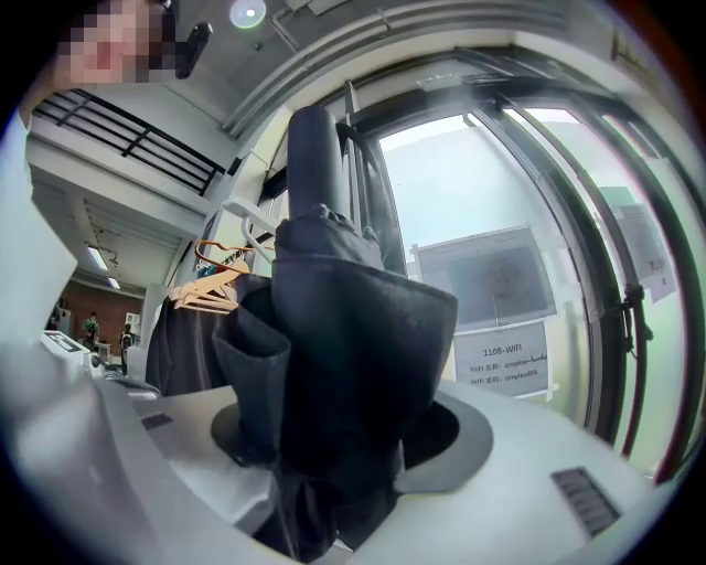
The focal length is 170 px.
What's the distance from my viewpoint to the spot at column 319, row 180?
8.2 centimeters.

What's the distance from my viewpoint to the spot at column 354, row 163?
73.6 centimeters.

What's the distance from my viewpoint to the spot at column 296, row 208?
8.3 centimeters.

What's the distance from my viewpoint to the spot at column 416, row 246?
58.2 centimeters.

